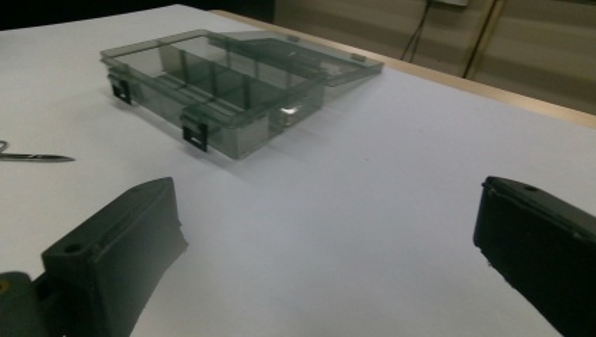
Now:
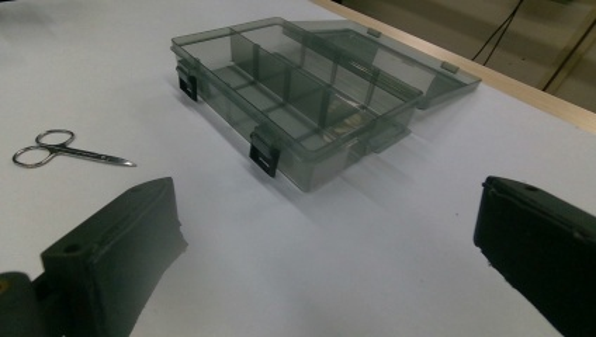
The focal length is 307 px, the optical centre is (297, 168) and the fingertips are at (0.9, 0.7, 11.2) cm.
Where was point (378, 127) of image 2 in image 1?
[291, 97]
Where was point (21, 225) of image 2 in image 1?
out of view
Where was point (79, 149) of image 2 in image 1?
[14, 154]
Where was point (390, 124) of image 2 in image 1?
[301, 95]
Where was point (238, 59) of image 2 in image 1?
[169, 69]
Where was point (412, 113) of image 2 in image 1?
[323, 90]
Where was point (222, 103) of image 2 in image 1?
[156, 102]
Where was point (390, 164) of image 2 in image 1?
[310, 132]
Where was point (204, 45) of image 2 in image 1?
[134, 56]
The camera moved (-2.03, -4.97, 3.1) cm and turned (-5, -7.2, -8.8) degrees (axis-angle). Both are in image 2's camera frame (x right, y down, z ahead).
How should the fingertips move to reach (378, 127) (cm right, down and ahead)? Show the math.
In image 1: (291, 97)
Lens distortion: small
Without the rotation = (291, 97) rotated by (5, 7.2, 8.8) degrees = (343, 70)
Shift in y = 70 − 127 = -57 px
Pixels from centre = 70 − 168 = -98 px
Depth = (focal length × move down − pixels from centre × move ahead) / shift = (307 × (-4.97) − (-98) × 3.1) / (-57) = (-1525.79 − (-303.8)) / (-57) = -1221.99 / (-57) = 21.4 cm
Right of the camera = (x − centre x) × depth / focal length = (378 − 297) × 21.4 / 307 = 5.6 cm
Down from the camera = (y − centre y) × depth / focal length = (127 − 168) × 21.4 / 307 = -2.9 cm
Offset = (right, down, depth) − fingertips = (5.6, -2.9, 21.4) − (0.9, 0.7, 11.2) = (4.7, -3.6, 10.2) cm
Between the fingers? no
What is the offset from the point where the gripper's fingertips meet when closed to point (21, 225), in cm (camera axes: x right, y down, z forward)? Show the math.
In image 1: out of view, so can't triangulate
Depth ≈ 18.0 cm
Right of the camera ≈ -16.4 cm
Down from the camera ≈ 3.4 cm
Offset = (right, down, depth) − fingertips = (-16.4, 3.4, 18.0) − (0.9, 0.7, 11.2) = (-17.3, 2.7, 6.8) cm
Between the fingers? no
